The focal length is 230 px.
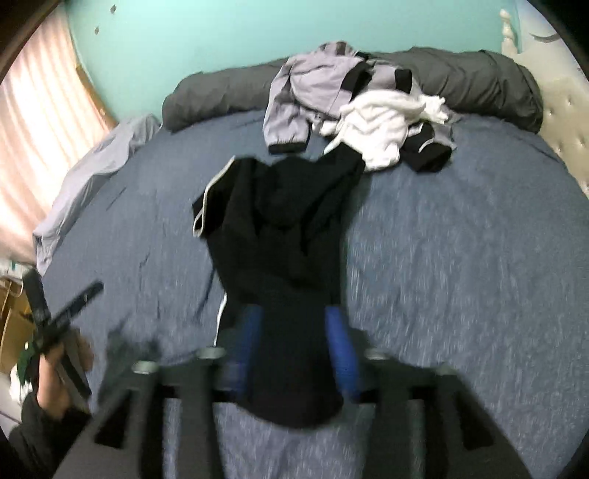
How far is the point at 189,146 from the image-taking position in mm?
696

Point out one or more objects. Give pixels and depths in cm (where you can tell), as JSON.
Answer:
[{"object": "blue bedspread", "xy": [459, 258], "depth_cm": 26.9}, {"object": "dark rolled duvet", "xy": [478, 81]}, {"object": "black garment", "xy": [283, 235], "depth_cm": 29.4}, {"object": "grey jacket", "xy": [305, 81], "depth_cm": 50.3}]

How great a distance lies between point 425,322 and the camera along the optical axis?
0.233m

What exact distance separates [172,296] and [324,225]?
272mm

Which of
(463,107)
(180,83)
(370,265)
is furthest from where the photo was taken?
(180,83)

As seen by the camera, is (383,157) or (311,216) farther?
(383,157)

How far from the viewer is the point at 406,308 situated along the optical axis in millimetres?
250

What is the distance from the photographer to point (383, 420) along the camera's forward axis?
0.047 meters

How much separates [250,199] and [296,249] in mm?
91

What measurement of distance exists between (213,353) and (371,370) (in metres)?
0.059

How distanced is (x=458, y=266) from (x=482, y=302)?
0.065 meters

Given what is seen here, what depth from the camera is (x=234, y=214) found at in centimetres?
28.6

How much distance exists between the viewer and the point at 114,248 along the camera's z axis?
45.6 cm

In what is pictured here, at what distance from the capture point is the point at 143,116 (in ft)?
3.048

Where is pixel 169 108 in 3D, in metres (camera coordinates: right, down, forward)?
(-0.564, -0.645, 0.754)

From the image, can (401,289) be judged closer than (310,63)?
Yes

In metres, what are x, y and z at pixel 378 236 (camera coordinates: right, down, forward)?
(0.125, -0.023, 0.327)

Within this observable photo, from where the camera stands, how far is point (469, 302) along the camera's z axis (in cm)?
22.8
